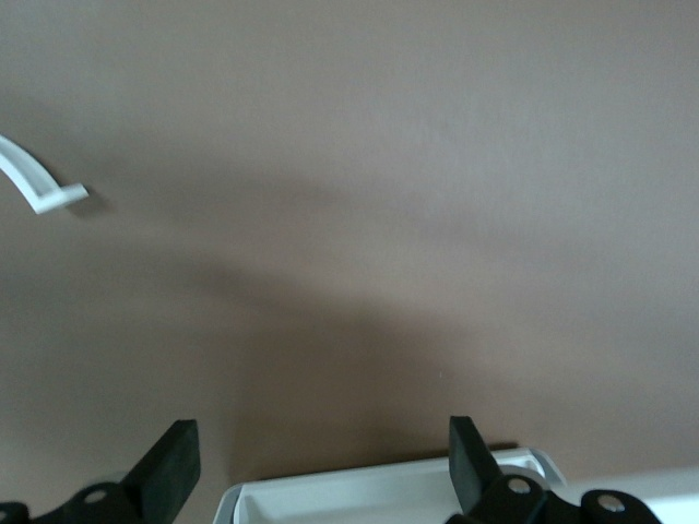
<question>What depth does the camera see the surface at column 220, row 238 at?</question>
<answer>About 31.6 centimeters</answer>
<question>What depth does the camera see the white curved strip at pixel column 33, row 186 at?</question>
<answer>About 27.9 centimeters</answer>
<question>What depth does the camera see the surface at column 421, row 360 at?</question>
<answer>About 35.1 centimeters</answer>
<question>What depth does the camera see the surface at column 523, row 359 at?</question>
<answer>About 35.6 centimeters</answer>
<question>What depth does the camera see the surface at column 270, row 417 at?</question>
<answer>About 35.6 centimeters</answer>
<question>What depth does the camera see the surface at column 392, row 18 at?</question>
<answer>About 28.5 centimeters</answer>
